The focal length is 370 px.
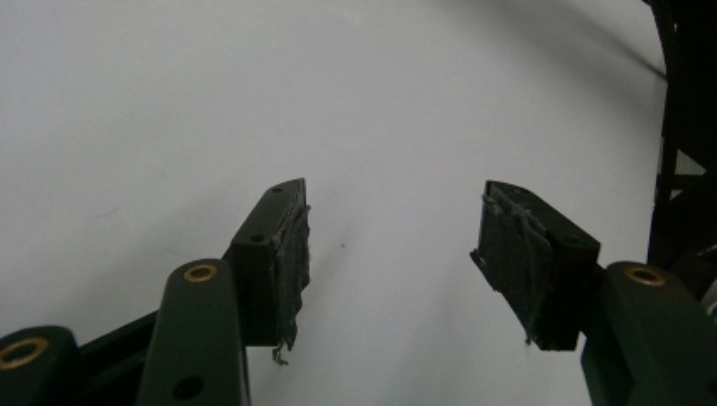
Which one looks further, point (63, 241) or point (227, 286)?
point (63, 241)

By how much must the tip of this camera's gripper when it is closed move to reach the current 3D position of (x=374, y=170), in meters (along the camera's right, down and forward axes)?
(-0.002, -0.018, 0.070)

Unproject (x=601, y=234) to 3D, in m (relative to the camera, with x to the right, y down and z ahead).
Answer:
(0.138, 0.018, 0.208)

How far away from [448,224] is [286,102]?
0.101 metres

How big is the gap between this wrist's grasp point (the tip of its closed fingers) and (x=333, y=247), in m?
0.052

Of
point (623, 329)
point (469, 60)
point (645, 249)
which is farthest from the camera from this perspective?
point (469, 60)

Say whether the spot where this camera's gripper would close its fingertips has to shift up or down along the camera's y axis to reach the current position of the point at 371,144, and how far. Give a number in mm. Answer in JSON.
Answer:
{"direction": "up", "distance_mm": 32}

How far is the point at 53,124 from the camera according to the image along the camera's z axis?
0.145 metres

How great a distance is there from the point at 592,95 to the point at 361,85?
190 mm

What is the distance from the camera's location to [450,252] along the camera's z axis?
172 mm

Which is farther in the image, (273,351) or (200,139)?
(200,139)

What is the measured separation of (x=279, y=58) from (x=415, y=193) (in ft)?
0.339

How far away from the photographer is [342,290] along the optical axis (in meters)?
0.148

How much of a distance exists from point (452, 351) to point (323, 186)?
8.9 centimetres

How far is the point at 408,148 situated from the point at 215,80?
0.336 feet

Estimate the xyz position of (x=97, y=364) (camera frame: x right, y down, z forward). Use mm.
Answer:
(-45, 28, 63)

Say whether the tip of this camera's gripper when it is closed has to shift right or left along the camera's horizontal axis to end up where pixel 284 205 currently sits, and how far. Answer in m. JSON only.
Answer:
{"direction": "left", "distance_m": 0.028}

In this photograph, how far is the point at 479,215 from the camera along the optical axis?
0.188m

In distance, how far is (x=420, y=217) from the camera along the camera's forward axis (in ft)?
0.578

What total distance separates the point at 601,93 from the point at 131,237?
32.3cm

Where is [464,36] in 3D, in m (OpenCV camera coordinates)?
(0.076, -0.120, 0.263)

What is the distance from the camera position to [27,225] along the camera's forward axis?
4.95 inches

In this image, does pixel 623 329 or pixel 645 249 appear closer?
pixel 623 329

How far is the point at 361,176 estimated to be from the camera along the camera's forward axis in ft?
0.582

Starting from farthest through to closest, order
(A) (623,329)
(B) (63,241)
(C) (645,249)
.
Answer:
(C) (645,249) > (B) (63,241) > (A) (623,329)

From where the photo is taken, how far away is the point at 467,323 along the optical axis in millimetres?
157

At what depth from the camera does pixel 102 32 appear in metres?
0.172
